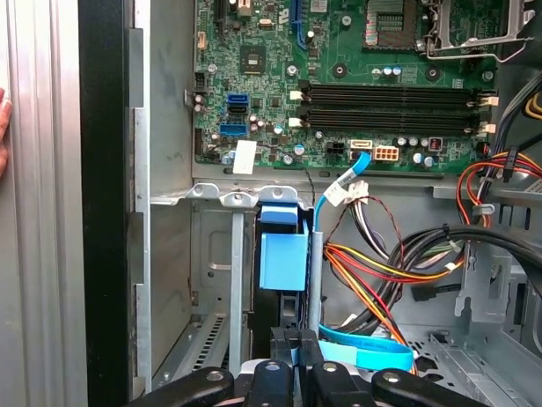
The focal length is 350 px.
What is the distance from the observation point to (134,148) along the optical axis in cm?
14.7

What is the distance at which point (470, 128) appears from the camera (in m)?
0.278

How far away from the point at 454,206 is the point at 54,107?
1.223 feet

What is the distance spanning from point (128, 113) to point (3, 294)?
12.29 inches

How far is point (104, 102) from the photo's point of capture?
140mm

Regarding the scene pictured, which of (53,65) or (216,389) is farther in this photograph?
(53,65)

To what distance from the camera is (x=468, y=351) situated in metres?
0.296

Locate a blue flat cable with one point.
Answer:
(367,351)

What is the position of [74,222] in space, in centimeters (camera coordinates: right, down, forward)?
(-18.8, 1.8, 32.9)

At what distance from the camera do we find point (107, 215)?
0.144 meters

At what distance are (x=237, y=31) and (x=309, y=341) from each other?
248 millimetres

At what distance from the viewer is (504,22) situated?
26.4 cm

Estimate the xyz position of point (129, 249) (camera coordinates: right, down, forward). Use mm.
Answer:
(-61, 20, 149)

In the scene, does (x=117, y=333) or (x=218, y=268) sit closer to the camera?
(x=117, y=333)

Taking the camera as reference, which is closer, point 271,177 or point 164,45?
point 164,45

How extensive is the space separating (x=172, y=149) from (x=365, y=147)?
15.2 centimetres

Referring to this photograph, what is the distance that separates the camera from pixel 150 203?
15.7 cm

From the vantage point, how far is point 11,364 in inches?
13.61
